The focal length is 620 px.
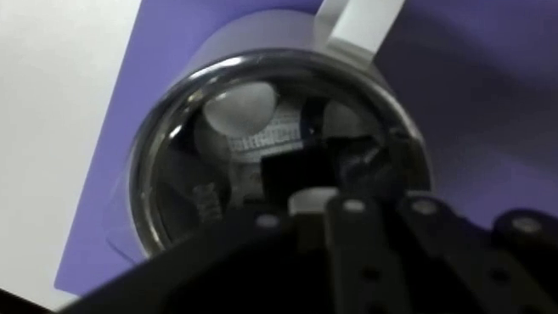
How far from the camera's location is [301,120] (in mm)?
184

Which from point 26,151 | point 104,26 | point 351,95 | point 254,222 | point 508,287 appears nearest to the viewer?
point 508,287

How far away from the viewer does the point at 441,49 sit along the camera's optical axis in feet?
0.839

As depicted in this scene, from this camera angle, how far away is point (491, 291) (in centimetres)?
9.8

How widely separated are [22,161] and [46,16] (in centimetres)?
6.8

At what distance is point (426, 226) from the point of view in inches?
4.88

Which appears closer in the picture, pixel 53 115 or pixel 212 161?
pixel 212 161

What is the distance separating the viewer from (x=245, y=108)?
6.89 inches

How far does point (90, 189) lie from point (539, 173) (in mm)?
197

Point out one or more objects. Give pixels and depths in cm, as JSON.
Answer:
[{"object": "silver lid", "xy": [218, 159], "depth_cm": 18.2}]

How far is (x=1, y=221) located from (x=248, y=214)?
209 mm

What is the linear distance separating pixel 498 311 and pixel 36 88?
0.226 meters

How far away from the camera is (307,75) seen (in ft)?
0.546

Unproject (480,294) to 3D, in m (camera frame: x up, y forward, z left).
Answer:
(-0.020, 0.097, -0.030)

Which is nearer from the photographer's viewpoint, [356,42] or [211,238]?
[211,238]

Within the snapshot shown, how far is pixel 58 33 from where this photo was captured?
0.844 ft

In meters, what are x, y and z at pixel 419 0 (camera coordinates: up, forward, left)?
(0.063, 0.249, -0.056)

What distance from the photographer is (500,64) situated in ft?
0.845
